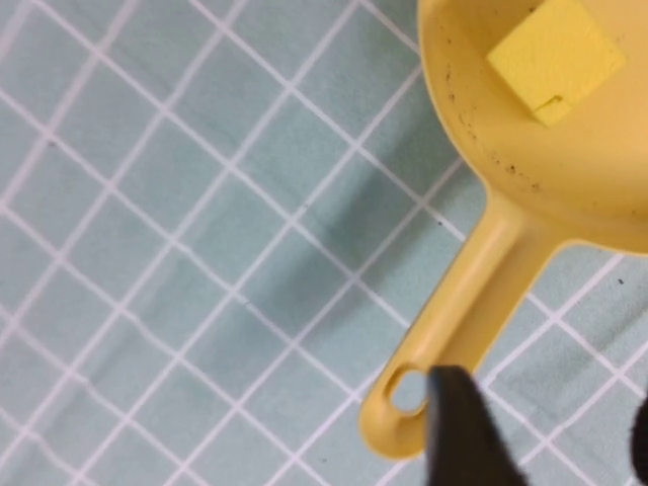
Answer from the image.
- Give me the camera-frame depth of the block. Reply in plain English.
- Maybe 26.4cm.
